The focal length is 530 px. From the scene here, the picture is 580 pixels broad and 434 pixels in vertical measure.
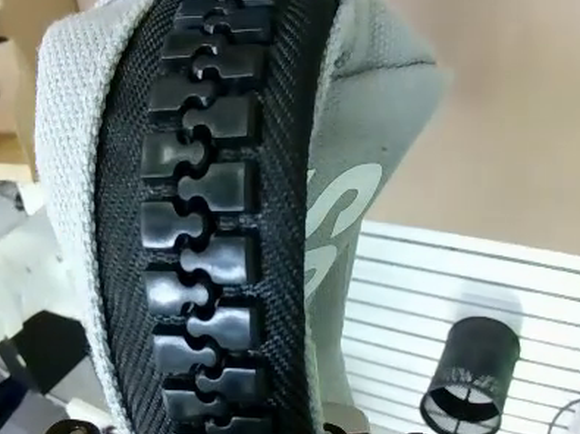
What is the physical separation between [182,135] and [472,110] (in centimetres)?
24.4

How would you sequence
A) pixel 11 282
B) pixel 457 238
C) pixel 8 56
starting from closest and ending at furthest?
pixel 8 56 → pixel 457 238 → pixel 11 282

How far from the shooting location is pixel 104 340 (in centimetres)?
7.2

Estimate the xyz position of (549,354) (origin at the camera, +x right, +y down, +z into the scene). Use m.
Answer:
(0.265, 0.134, 0.487)

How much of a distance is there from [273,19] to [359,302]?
0.526 m

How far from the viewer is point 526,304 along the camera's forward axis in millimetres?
478

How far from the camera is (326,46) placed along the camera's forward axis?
72 mm

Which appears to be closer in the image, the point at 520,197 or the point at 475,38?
the point at 475,38

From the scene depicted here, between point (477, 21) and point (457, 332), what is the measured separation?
0.344 meters

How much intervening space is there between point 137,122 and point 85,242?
0.059ft

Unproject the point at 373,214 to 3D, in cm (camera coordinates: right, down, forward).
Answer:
(5.4, -0.2, 34.5)

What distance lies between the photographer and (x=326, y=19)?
0.242 feet

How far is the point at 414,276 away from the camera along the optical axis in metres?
0.525

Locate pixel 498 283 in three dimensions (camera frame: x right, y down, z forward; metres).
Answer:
(0.200, 0.062, 0.484)

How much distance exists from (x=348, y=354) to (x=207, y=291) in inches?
23.04

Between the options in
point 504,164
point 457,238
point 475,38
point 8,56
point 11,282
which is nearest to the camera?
point 475,38

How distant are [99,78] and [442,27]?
0.768 ft

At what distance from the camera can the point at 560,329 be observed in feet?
1.538

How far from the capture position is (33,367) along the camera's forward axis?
197.2cm

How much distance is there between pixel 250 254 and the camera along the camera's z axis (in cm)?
6.6

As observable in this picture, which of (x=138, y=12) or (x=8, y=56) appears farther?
(x=8, y=56)

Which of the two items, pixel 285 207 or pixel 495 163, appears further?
pixel 495 163

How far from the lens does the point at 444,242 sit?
0.493 meters
